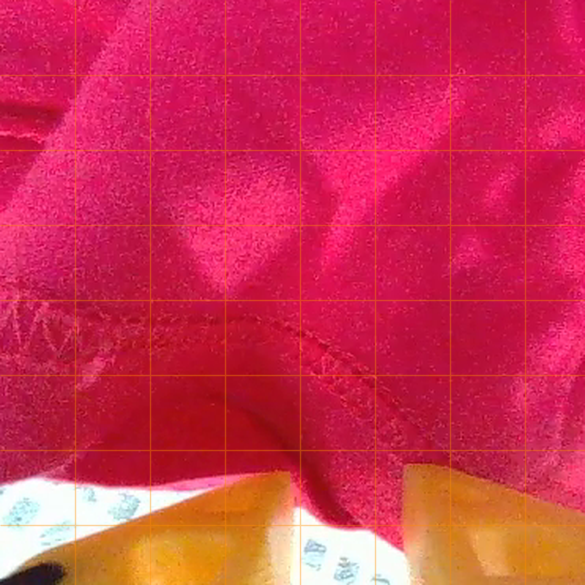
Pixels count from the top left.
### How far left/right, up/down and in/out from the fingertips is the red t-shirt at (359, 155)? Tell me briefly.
About 0.0 inches right, 2.1 inches up and 0.1 inches forward.

